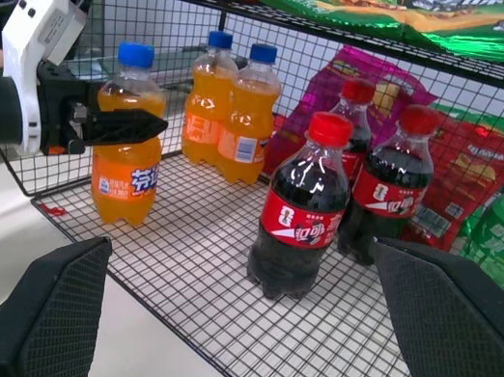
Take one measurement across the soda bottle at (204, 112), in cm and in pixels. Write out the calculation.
Physical span ≈ 15.9 cm
Edge pixels: (194, 162), (223, 31)
Apparent span = √((223 − 194)² + (162 − 31)²) = 134 px
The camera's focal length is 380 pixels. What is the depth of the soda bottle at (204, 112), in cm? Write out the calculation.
Depth = focal length × physical span / apparent span = 380 × 15.9 / 134 = 45.1 cm
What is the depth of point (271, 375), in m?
0.271
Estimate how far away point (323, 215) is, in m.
0.279
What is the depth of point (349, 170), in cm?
37.5
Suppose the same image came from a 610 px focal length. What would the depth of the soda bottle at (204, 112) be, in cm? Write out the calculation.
Depth = focal length × physical span / apparent span = 610 × 15.9 / 134 = 72.4 cm
